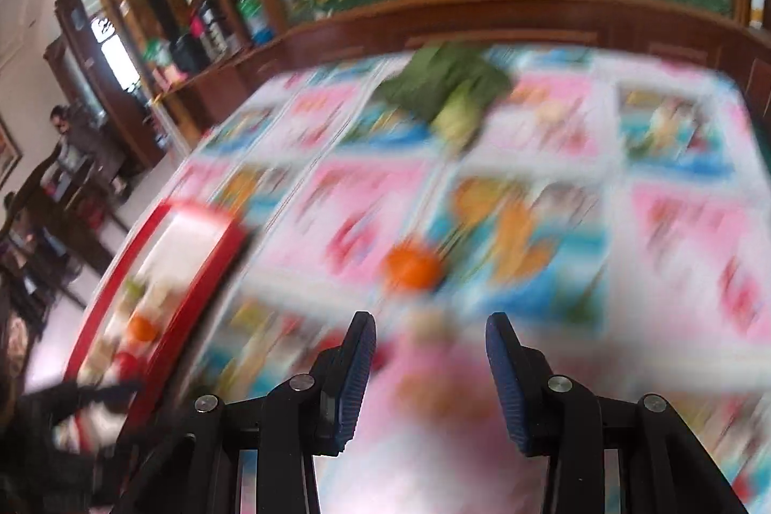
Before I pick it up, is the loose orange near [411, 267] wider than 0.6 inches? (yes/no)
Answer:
yes
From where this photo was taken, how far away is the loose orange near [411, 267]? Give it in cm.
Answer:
18.3
